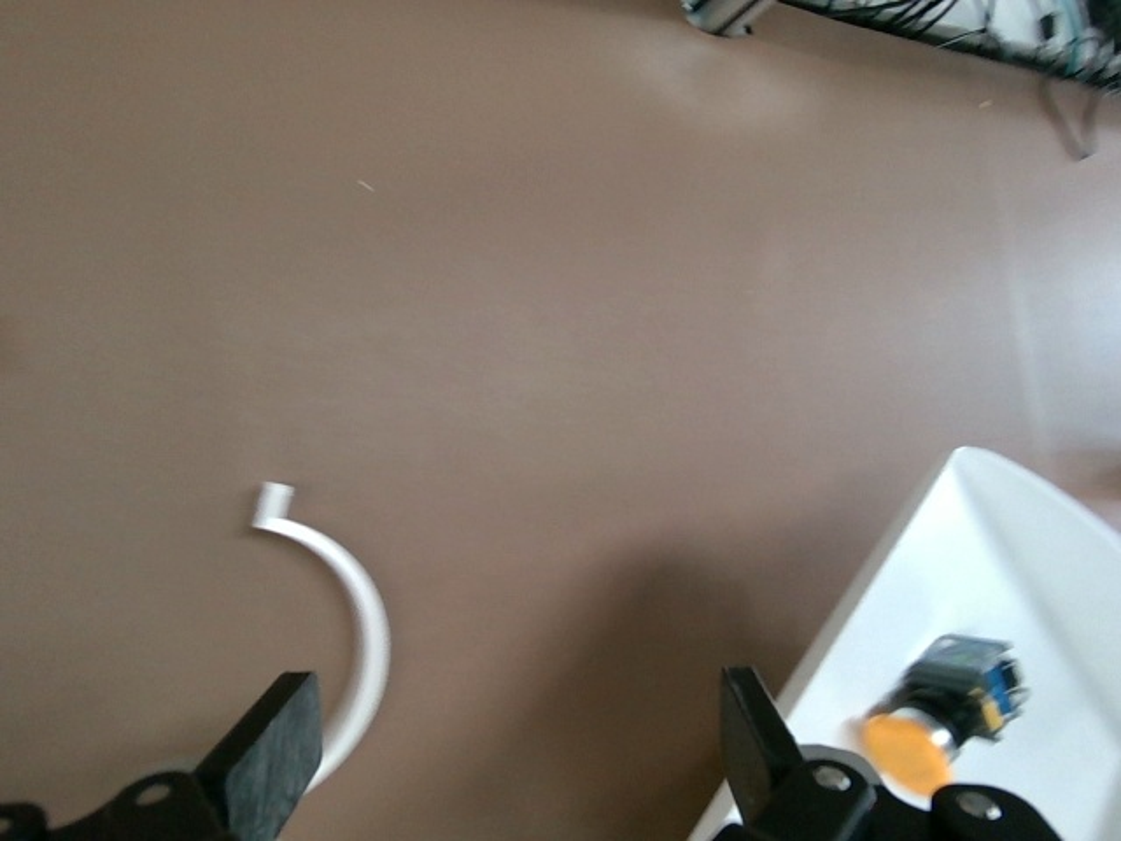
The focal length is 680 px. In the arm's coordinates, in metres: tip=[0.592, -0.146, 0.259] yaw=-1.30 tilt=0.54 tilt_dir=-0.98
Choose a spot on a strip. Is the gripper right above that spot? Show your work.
Strip: at (359, 631)
Spot straight below the gripper: (322, 568)
Error right in the picture ≈ 0.021 m
Error up in the picture ≈ -0.038 m
Picture right, in the arm's axes = (cos(yaw), sin(yaw)) = (cos(-1.30), sin(-1.30)) = (0.267, -0.964)
Picture up, in the arm's axes = (-sin(yaw), cos(yaw)) = (0.964, 0.267)
Move = error right × picture right + error up × picture up = 0.021 × (0.267, -0.964) + (-0.038) × (0.964, 0.267) = (-0.031, -0.030) m
Goal = tip + move = (0.592, -0.146) + (-0.031, -0.030) = (0.561, -0.176) m
Length of the move = √((-0.031)² + (-0.030)²) = 0.043 m
Lined up (within 0.02 m)? 0.043 ≥ 0.02, so no
